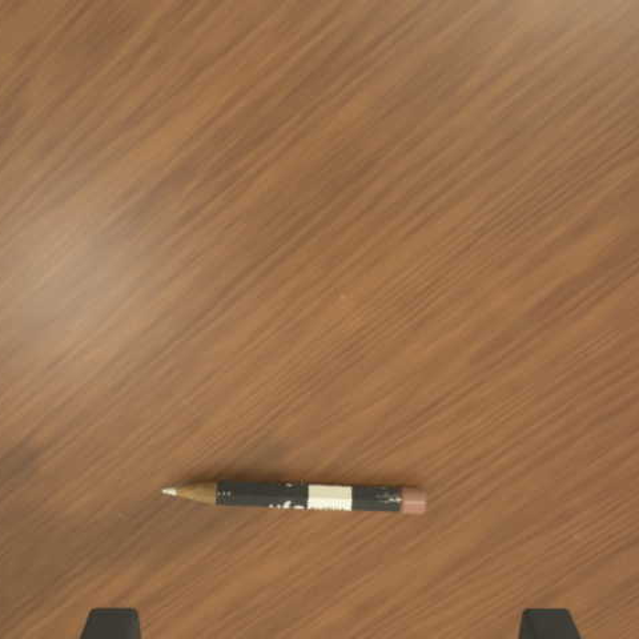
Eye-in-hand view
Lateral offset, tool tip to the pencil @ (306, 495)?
Left: 0.5cm.

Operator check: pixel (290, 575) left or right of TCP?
Left.

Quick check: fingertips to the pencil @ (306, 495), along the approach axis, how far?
10.7cm.

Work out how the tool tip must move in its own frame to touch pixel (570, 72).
Right: 7.5cm; up: 9.8cm; forward: 11.9cm.

